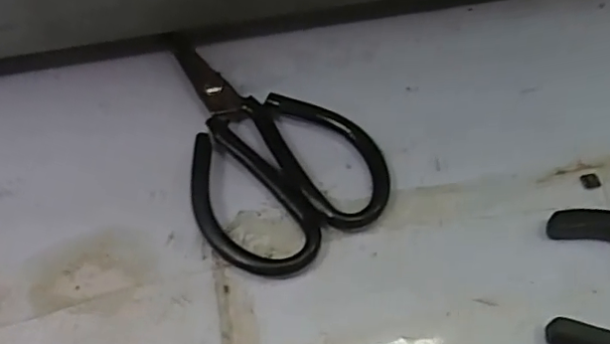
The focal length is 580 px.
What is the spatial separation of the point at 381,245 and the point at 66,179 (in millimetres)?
176

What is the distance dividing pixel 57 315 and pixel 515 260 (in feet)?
0.73

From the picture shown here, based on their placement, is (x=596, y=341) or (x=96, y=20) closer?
(x=596, y=341)

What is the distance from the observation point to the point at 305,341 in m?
0.27

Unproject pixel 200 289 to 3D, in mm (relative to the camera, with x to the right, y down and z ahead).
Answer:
(-51, 57, 284)

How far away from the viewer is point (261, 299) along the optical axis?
0.918 feet

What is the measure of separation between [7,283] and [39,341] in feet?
0.12

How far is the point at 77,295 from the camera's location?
28.5cm

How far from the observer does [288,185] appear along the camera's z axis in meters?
0.30

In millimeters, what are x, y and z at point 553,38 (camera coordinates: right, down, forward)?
(155, -83, 364)

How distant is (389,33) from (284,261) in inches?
6.74

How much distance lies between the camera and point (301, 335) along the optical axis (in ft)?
0.89

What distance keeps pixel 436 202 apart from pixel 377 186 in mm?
33

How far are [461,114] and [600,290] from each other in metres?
0.12

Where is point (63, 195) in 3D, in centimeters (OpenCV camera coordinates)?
(-13.2, 1.3, 31.8)

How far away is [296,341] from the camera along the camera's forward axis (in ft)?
0.88

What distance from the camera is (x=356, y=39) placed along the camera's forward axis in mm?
370

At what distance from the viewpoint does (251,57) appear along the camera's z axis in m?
0.36

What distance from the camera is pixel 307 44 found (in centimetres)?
36.6

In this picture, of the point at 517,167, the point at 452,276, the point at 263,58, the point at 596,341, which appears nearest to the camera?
the point at 596,341

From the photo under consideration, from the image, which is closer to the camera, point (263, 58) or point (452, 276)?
point (452, 276)

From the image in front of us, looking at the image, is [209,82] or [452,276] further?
[209,82]

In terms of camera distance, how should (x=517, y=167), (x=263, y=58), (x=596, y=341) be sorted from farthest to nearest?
(x=263, y=58), (x=517, y=167), (x=596, y=341)
